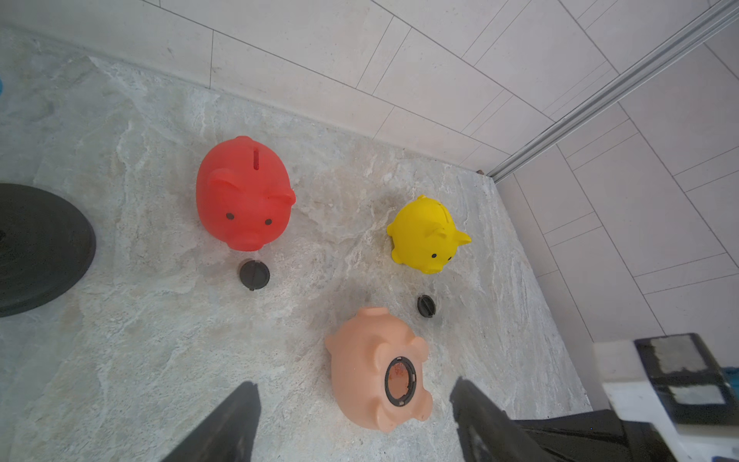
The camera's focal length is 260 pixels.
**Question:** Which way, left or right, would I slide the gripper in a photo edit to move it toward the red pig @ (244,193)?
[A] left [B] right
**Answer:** [A]

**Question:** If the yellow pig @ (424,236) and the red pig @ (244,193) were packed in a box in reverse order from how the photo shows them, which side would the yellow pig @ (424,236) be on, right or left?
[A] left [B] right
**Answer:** [A]

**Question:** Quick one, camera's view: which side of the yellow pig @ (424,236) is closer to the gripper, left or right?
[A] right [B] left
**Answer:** [B]

